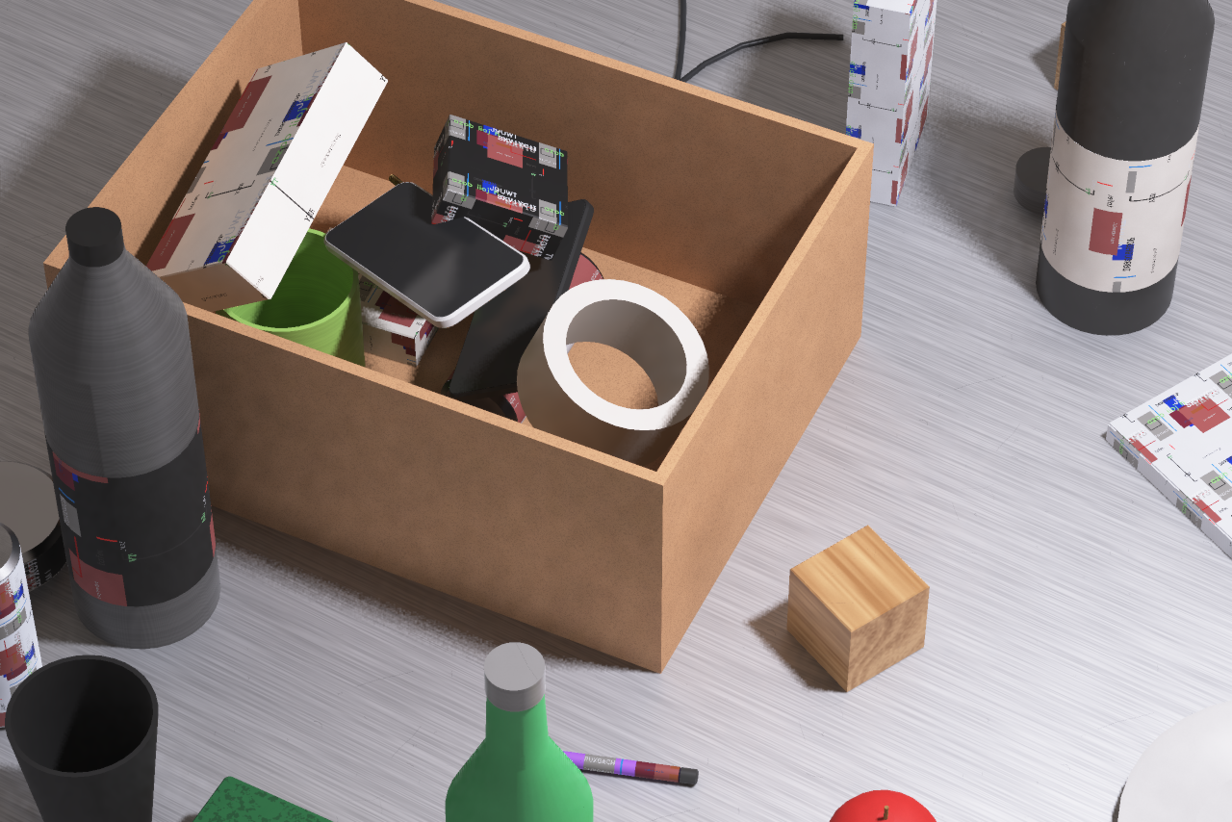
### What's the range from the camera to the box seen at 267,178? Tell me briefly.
Close to 7.4 ft.

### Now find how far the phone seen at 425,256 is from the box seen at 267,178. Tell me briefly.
Somewhere around 0.3 ft.

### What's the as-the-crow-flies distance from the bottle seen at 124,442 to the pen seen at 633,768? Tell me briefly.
About 1.1 ft apart.

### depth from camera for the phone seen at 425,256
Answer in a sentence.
I'd estimate 7.5 ft.

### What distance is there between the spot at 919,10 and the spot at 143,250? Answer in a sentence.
I'd say 1.7 ft.

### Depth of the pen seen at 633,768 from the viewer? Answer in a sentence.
That's 7.2 ft.

